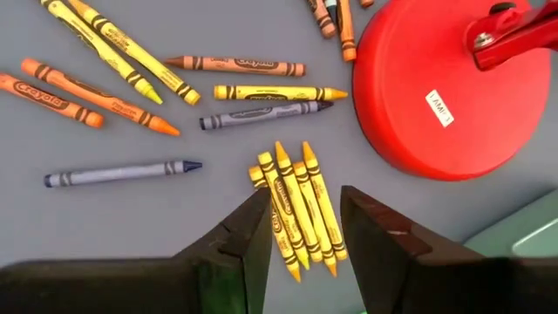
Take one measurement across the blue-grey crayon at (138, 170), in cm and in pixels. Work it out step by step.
Actual span ≈ 9.2 cm
Endpoints: (44, 181), (201, 164)
Span in pixels = √((201 - 44)² + (181 - 164)²) = 158 px
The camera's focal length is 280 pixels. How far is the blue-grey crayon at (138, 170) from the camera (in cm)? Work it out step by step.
Distance from the camera = focal length × actual span / span in pixels = 280 × 9.2 / 158 = 16.3 cm
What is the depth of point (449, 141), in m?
0.195
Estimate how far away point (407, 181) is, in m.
0.223
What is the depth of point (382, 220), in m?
0.076
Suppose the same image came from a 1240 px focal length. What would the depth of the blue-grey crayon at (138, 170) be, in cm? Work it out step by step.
Distance from the camera = focal length × actual span / span in pixels = 1240 × 9.2 / 158 = 72.2 cm
